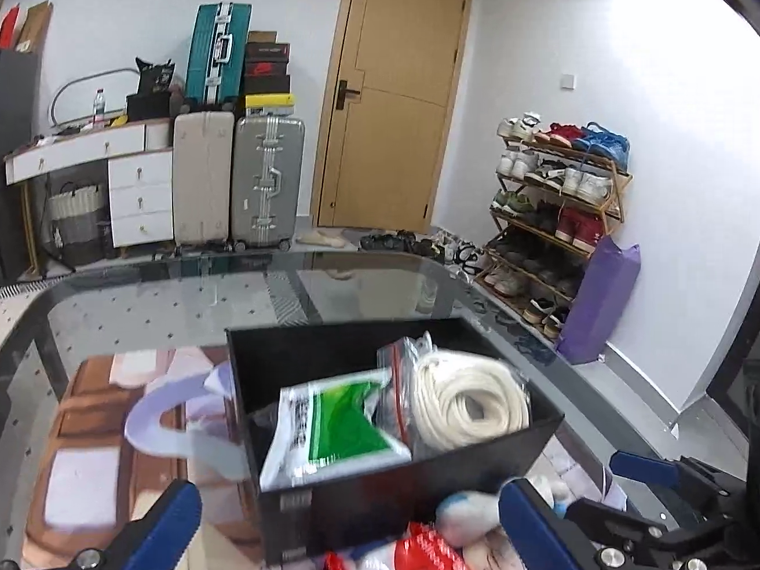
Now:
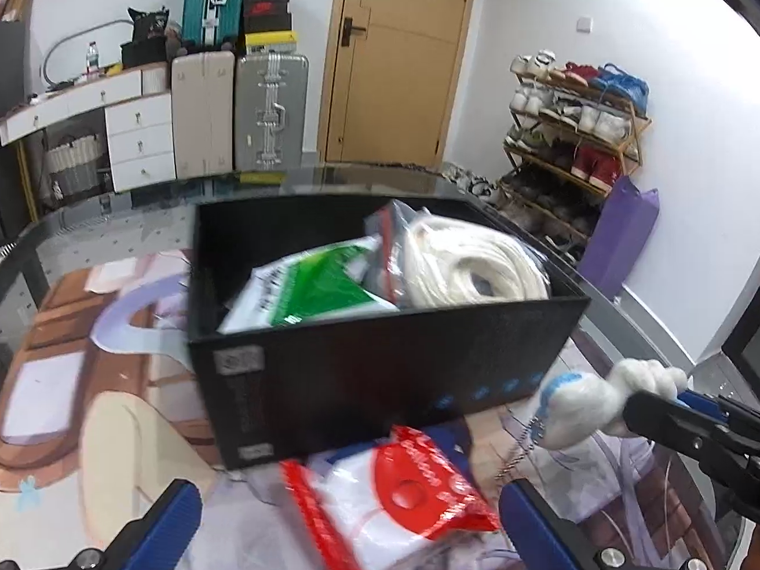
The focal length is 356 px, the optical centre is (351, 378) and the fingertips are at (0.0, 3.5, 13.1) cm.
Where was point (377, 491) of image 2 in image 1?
out of view
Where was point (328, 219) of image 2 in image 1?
[344, 347]
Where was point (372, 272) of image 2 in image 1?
[385, 404]
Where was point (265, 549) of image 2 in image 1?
out of view
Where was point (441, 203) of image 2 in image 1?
[440, 326]
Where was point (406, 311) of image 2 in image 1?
[418, 455]
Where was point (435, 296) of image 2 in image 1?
[437, 427]
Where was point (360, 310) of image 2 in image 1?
[381, 456]
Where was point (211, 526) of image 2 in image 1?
out of view
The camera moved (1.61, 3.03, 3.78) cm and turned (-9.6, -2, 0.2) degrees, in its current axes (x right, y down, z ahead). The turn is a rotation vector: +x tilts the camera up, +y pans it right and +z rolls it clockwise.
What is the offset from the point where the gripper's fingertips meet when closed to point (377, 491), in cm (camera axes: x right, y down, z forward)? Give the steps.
Same point in image 1: out of view, so can't triangulate
Depth by eye ≈ 12.4 cm
Right of the camera ≈ 0.9 cm
Down from the camera ≈ 4.1 cm
From the fingertips = (right, down, depth) − fingertips = (0.9, 4.1, 12.4) − (0.0, 3.5, 13.1) = (0.9, 0.6, -0.7) cm
Between the fingers? yes
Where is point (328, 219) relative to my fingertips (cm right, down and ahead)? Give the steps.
Same point in image 1: (344, 347)
Lens distortion: too large to triangulate
Depth by eye ≈ 20.2 cm
Right of the camera ≈ -1.4 cm
Down from the camera ≈ -9.7 cm
From the fingertips = (right, down, depth) − fingertips = (-1.4, -9.7, 20.2) − (0.0, 3.5, 13.1) = (-1.4, -13.2, 7.1) cm
Between the fingers? no
